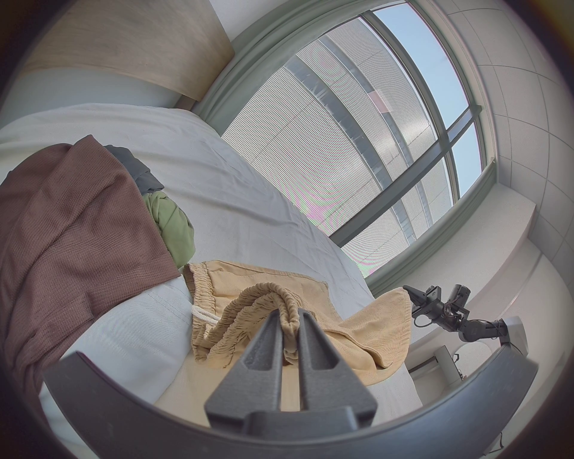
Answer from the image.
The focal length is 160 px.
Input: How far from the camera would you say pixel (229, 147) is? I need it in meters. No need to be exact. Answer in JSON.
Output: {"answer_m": 0.85}
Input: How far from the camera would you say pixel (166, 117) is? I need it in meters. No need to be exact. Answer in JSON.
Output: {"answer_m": 0.44}
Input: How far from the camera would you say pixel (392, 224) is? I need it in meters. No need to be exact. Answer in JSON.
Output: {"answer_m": 1.43}
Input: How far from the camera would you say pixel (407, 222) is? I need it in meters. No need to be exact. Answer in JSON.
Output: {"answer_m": 1.44}
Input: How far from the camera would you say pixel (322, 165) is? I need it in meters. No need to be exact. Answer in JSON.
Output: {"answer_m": 1.15}
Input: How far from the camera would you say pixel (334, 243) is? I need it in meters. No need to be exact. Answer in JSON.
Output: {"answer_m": 1.34}
